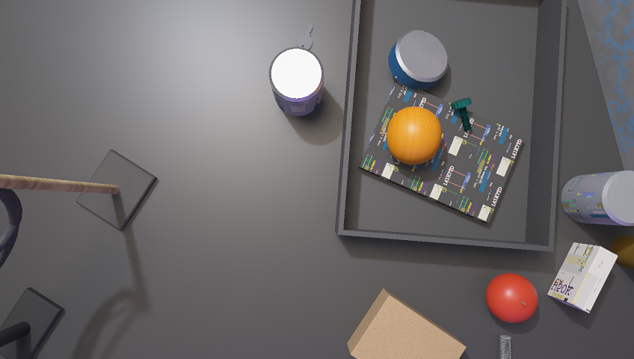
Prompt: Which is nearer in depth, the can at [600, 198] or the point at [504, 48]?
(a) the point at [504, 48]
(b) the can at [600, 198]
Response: b

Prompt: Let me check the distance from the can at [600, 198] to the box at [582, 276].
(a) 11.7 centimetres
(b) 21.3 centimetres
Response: a

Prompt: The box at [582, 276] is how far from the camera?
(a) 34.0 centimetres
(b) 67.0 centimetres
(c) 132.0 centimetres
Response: b

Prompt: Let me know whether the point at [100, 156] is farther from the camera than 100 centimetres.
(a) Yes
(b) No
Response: b

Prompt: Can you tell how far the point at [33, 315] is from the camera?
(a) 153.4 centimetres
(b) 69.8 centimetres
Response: b

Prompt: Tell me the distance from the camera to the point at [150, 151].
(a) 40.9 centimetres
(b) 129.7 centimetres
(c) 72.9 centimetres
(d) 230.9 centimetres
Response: c

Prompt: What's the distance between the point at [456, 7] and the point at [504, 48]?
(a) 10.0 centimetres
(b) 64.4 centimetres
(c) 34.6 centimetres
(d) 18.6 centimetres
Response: a

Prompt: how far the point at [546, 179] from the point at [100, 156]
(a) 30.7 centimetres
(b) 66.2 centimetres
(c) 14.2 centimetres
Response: b

